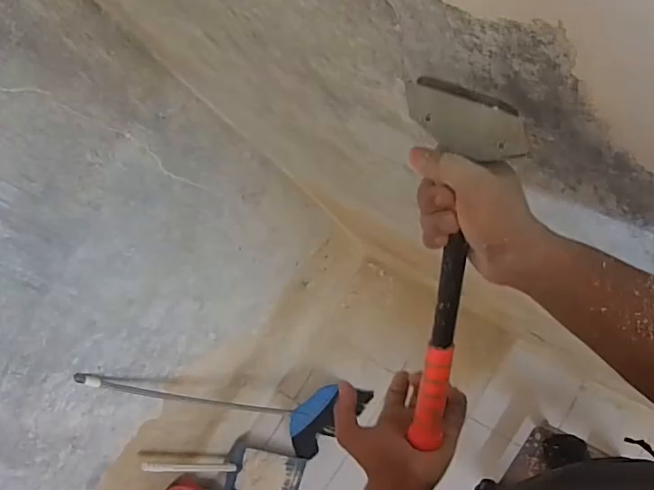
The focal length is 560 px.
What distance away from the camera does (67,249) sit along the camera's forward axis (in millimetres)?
1092

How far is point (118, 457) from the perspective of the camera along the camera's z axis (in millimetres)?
1571

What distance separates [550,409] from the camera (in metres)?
1.71

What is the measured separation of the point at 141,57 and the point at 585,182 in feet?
2.84

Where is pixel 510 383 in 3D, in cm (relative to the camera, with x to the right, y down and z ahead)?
(63.1, 48.7, 180.2)

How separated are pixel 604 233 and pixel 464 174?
0.25 meters

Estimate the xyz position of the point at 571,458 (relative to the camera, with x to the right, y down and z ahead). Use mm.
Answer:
(587, 529, 1181)

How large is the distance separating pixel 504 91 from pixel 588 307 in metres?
0.17

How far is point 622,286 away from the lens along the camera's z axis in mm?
338

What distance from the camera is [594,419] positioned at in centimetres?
165.9

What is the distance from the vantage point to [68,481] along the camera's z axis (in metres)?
1.43

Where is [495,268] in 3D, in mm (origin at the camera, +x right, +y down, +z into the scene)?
(117, 18, 373)

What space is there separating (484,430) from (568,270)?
1.59m

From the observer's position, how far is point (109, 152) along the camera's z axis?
1054 mm

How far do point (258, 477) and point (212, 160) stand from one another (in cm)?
133.0

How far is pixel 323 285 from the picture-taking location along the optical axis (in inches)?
76.61

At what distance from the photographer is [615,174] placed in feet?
1.32
